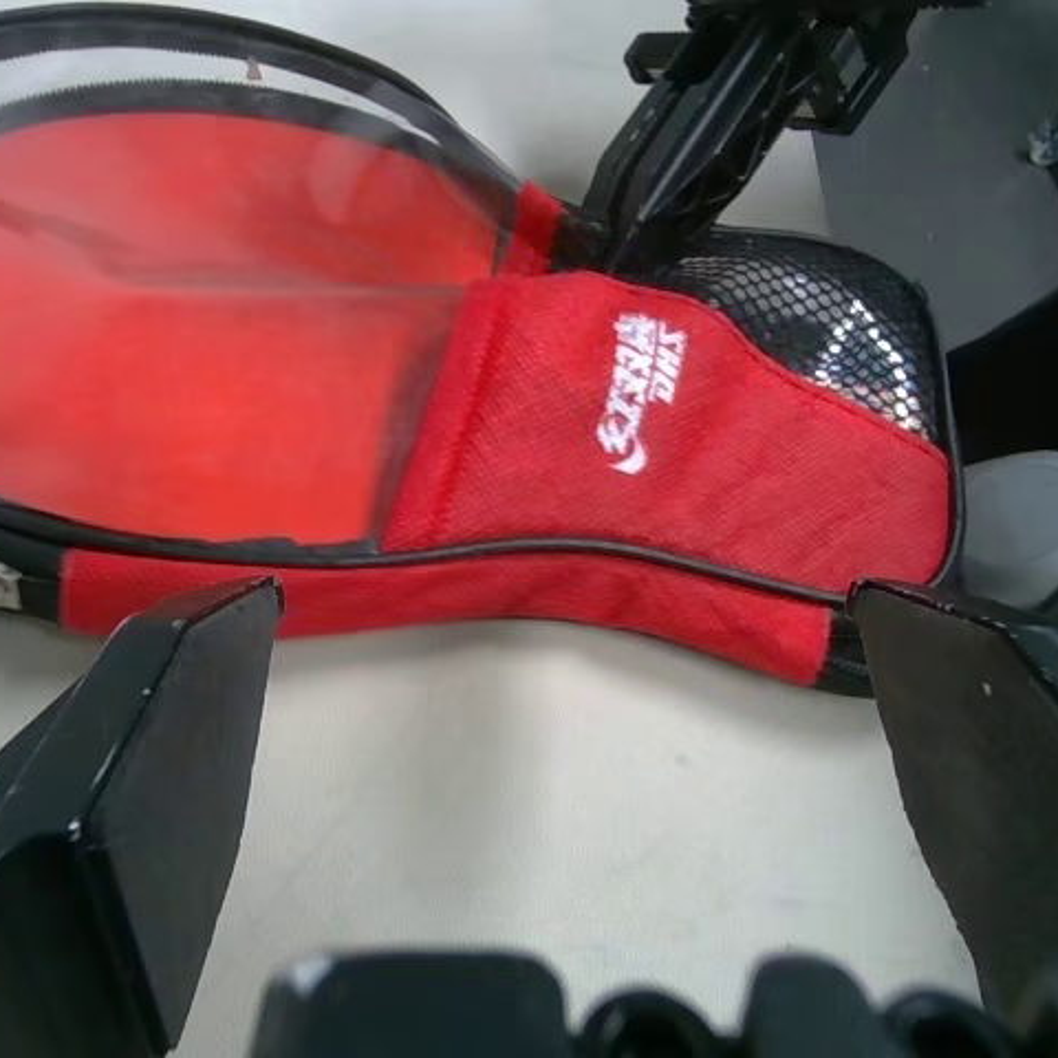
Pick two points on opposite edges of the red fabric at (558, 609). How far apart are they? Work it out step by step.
Physical size ≈ 14.5 cm
Endpoints: (62, 575), (827, 628)
Size in pixels = √((827 - 62)² + (628 - 575)²) = 767 px
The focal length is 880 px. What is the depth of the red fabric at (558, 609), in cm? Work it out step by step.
Depth = focal length · physical size / size in pixels = 880 · 14.5 / 767 = 16.6 cm
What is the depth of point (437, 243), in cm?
23.3
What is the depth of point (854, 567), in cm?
18.9
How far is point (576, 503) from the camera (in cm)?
18.1
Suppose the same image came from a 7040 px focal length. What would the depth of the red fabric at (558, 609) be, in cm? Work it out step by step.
Depth = focal length · physical size / size in pixels = 7040 · 14.5 / 767 = 133.1 cm
